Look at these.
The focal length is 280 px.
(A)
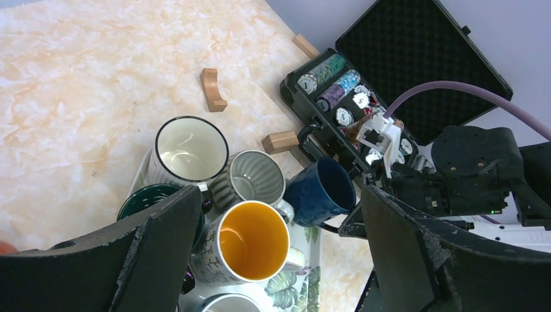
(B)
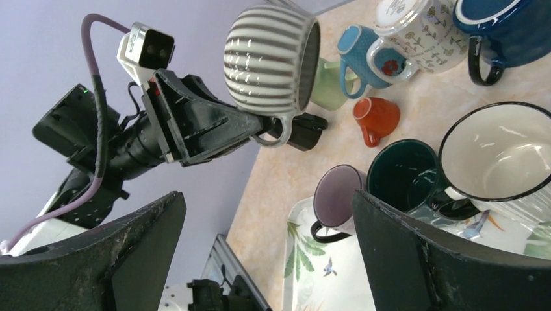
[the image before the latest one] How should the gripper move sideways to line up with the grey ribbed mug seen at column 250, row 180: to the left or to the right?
Left.

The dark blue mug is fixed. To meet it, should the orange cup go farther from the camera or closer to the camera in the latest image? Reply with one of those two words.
Closer.

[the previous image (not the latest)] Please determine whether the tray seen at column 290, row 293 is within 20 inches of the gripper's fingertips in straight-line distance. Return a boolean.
True

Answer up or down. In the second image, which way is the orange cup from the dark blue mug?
Down.

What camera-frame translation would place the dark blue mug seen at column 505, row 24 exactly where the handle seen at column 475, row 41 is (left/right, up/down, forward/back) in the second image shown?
0.5 inches left, then 0.3 inches down, then 1.0 inches forward.

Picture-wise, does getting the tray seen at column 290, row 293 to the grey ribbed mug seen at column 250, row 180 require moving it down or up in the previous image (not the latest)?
Up.

